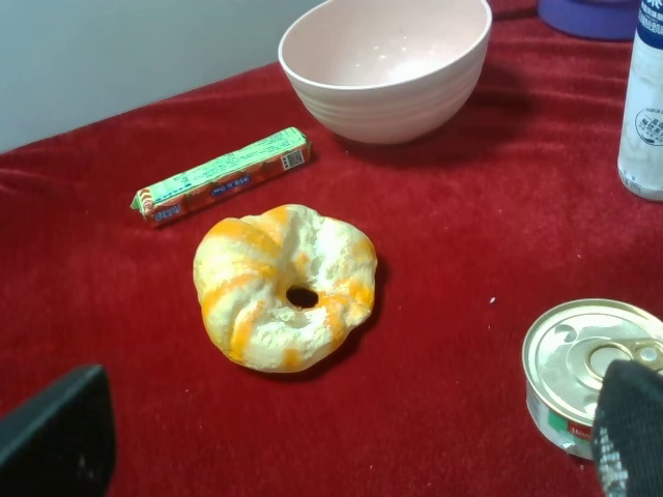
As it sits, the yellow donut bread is 51 millimeters tall.
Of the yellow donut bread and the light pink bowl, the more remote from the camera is the light pink bowl.
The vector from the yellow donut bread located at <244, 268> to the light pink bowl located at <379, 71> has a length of 246 millimeters.
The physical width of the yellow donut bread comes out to 100 millimeters.
